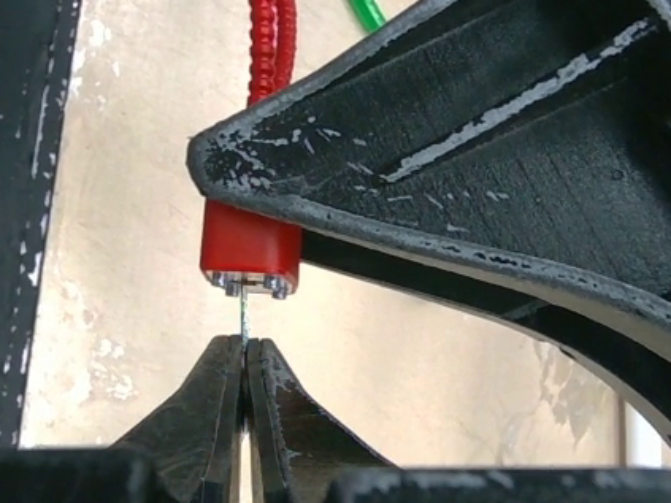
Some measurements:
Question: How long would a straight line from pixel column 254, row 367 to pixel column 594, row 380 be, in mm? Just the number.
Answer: 525

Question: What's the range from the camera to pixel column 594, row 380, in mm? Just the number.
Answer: 587

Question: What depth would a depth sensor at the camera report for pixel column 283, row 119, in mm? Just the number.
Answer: 127

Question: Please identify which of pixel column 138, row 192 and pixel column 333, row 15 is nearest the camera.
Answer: pixel column 138, row 192

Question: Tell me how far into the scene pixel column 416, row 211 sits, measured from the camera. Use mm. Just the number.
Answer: 121

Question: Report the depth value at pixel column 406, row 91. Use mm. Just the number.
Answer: 125

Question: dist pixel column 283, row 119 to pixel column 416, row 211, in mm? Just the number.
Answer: 30

